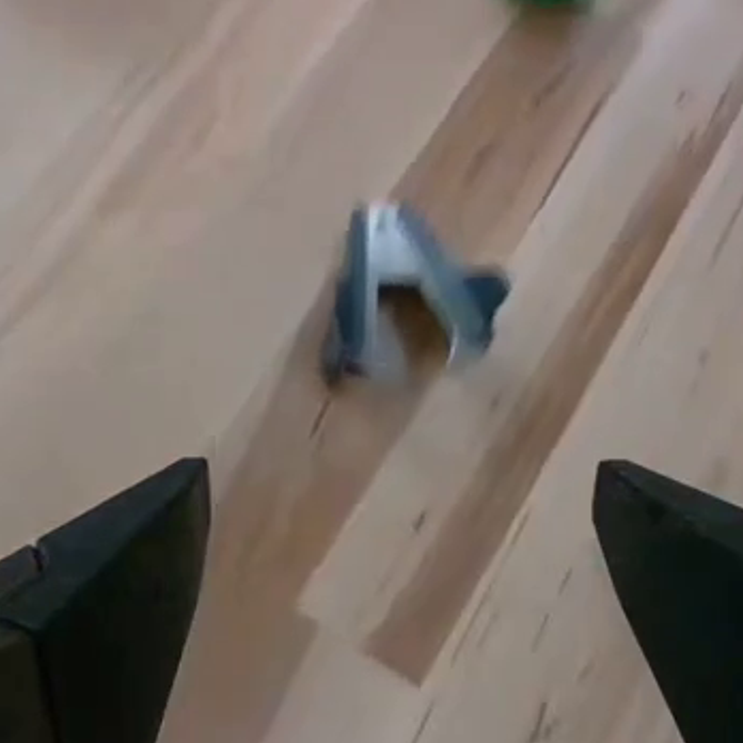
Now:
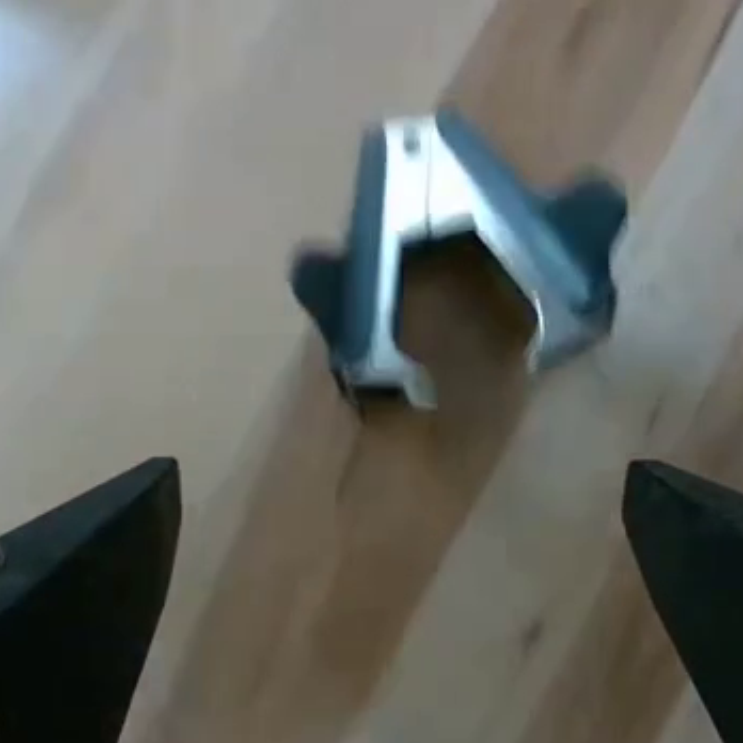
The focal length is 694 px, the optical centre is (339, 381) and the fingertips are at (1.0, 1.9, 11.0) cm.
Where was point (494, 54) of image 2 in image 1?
[426, 170]
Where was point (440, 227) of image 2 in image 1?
[401, 279]
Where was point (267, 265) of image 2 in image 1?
[272, 278]
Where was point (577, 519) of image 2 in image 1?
[452, 454]
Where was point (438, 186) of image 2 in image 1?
[398, 254]
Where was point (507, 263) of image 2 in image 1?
[434, 307]
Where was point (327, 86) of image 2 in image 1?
[321, 168]
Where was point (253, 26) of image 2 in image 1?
[274, 116]
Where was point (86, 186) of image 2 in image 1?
[141, 204]
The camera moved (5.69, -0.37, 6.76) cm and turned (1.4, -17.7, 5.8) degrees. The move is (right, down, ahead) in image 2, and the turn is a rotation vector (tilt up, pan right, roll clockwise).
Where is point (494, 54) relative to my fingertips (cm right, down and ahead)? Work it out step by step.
Same point in image 1: (426, 170)
Lens distortion: small
Corrected for the turn = (426, 170) rotated by (-1.4, 17.7, -5.8) degrees = (634, 151)
Disparity in x = 634 - 494 = 140 px
Pixels from centre = 634 - 339 = 295 px
Depth = (focal length · move right - pixels from centre · move ahead) / disparity = (694 · 5.69 - 295 · 6.76) / 140 = (3948.86 - 1994.2) / 140 = 1954.66 / 140 = 14.0 cm
Right of the camera = (x - centre x) · depth / focal length = (494 - 339) · 14.0 / 694 = 3.1 cm
Down from the camera = (y - centre y) · depth / focal length = (54 - 381) · 14.0 / 694 = -6.6 cm
From the fingertips = (right, down, depth) - fingertips = (3.1, -6.6, 14.0) - (1.0, 1.9, 11.0) = (2.1, -8.5, 3.0) cm
Between the fingers? no
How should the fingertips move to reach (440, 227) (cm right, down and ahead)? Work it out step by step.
Same point in image 1: (401, 279)
Lens distortion: small
Corrected for the turn = (401, 279) rotated by (-1.4, 17.7, -5.8) degrees = (619, 272)
Disparity in x = 619 - 440 = 179 px
Pixels from centre = 619 - 339 = 280 px
Depth = (focal length · move right - pixels from centre · move ahead) / disparity = (694 · 5.69 - 280 · 6.76) / 179 = (3948.86 - 1892.8) / 179 = 2056.06 / 179 = 11.5 cm
Right of the camera = (x - centre x) · depth / focal length = (440 - 339) · 11.5 / 694 = 1.7 cm
Down from the camera = (y - centre y) · depth / focal length = (227 - 381) · 11.5 / 694 = -2.6 cm
From the fingertips = (right, down, depth) - fingertips = (1.7, -2.6, 11.5) - (1.0, 1.9, 11.0) = (0.7, -4.5, 0.5) cm
Between the fingers? no
